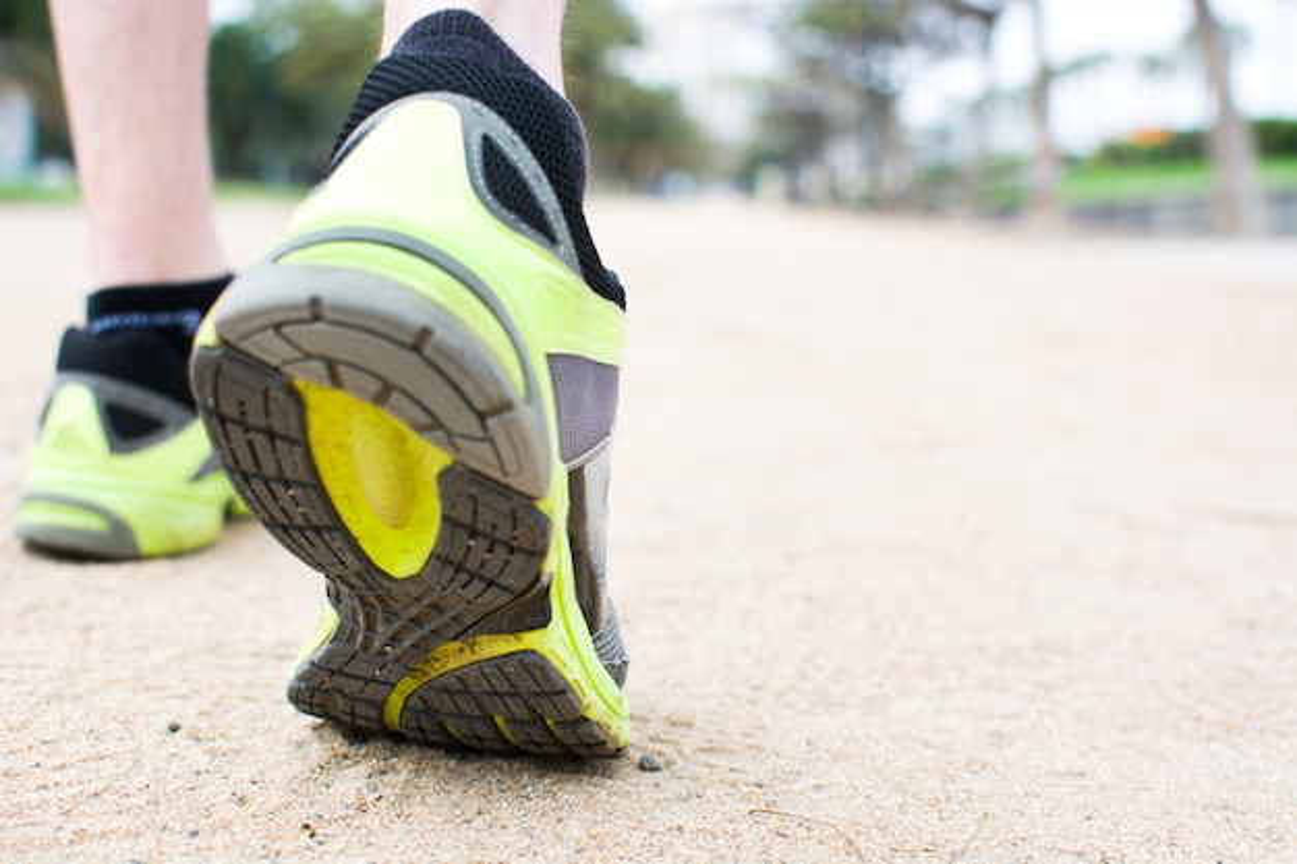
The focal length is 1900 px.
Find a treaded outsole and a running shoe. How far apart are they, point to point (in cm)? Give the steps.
Treaded outsole: at (467, 539), depth ≈ 48.4 cm
Running shoe: at (436, 411), depth ≈ 46.0 cm
Difference across the image ≈ 3.3 cm
Depth difference = 48.4 − 46.0 = 2.4 cm
Straight-line distance = √(difference across the image² + depth difference²) = √(3.3² + 2.4²) = 4.1 cm
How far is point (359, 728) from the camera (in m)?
0.566
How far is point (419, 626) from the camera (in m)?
0.515
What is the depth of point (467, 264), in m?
0.469
